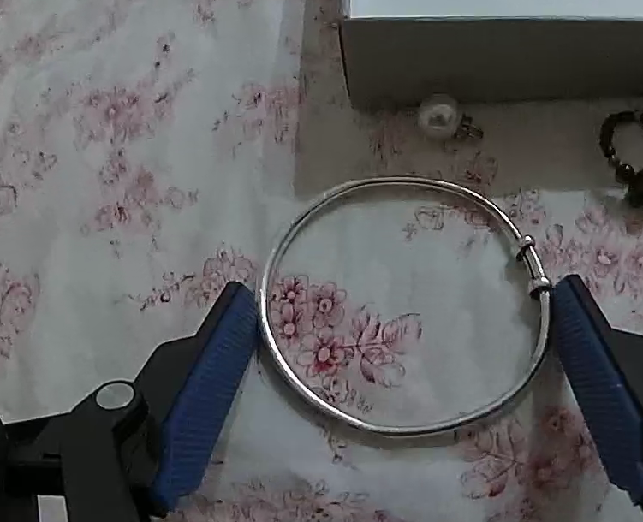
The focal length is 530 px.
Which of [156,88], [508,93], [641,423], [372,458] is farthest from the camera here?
[156,88]

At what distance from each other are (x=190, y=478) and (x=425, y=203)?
92 mm

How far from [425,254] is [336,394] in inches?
1.65

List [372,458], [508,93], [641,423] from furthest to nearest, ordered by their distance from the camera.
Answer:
[508,93] > [372,458] > [641,423]

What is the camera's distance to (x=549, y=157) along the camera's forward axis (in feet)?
0.457

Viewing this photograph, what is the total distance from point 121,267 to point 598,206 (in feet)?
0.439

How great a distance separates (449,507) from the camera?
0.340 feet

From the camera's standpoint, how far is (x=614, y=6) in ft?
0.535

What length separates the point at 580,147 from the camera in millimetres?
139

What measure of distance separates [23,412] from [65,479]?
79 mm

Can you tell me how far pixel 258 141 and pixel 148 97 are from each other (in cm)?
5.1

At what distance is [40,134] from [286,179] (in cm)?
10.2

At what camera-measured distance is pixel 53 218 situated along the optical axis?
6.13 inches

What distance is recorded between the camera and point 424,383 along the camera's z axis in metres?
0.118

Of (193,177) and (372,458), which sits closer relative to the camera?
(372,458)

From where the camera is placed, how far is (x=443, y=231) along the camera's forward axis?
0.134 m

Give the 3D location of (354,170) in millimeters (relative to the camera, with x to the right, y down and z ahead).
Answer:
(9, -25, 147)

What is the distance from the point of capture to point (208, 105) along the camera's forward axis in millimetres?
168

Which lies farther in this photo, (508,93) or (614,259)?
(508,93)

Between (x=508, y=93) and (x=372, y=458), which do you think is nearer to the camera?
(x=372, y=458)

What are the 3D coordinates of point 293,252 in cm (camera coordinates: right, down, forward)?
(-0.7, -0.2, 13.8)

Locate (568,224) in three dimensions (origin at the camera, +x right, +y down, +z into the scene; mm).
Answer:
(65, -8, 129)

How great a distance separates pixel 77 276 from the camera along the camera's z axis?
0.473 feet
